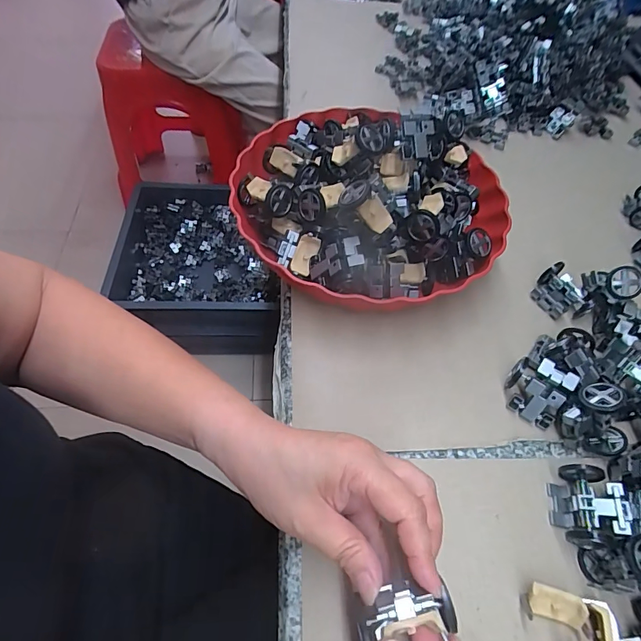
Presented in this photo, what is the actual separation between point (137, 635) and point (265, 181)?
365mm

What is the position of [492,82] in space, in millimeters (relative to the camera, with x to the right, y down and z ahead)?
(222, -306, 542)

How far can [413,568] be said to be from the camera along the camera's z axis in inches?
8.12

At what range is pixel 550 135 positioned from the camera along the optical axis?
0.54m

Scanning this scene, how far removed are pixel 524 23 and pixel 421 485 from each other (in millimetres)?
641

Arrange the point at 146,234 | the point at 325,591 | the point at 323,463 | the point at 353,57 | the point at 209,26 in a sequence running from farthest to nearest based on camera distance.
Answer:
1. the point at 146,234
2. the point at 209,26
3. the point at 353,57
4. the point at 325,591
5. the point at 323,463

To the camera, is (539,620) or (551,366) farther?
(551,366)

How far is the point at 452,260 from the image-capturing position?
0.37 meters

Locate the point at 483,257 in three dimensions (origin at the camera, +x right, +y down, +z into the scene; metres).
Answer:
(0.139, -0.054, 0.358)

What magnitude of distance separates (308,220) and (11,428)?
24.2 cm

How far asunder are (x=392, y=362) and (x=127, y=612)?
10.16 inches

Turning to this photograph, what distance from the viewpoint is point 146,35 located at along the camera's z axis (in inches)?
44.47

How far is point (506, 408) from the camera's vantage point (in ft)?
1.08

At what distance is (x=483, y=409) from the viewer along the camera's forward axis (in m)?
0.33

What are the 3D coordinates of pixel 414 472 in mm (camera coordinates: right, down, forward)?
(54, 88, 243)

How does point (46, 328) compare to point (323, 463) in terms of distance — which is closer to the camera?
point (323, 463)

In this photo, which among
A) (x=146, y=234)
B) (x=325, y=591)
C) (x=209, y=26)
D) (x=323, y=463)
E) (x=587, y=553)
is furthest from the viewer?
(x=146, y=234)

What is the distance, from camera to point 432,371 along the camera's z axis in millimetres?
340

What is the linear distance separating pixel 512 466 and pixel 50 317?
1.114 ft

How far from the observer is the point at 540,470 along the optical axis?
30.7 cm

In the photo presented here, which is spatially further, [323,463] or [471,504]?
[471,504]

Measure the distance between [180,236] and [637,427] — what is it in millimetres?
1179

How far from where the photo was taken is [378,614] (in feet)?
0.71
